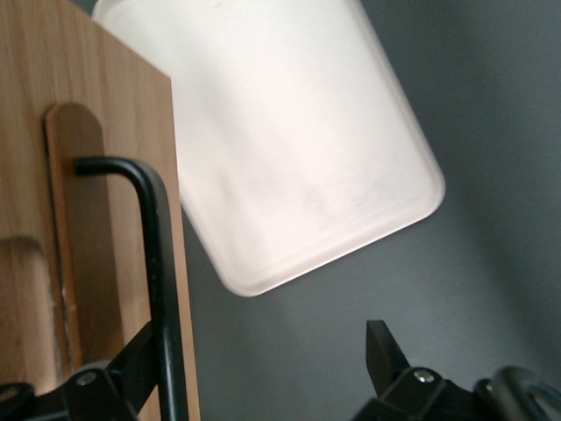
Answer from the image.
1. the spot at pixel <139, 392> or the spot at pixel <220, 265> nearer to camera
The spot at pixel <139, 392>.
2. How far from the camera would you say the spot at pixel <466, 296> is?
38 centimetres.
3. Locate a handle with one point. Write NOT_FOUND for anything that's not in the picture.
<163, 289>
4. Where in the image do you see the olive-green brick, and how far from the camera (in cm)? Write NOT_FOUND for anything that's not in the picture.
NOT_FOUND
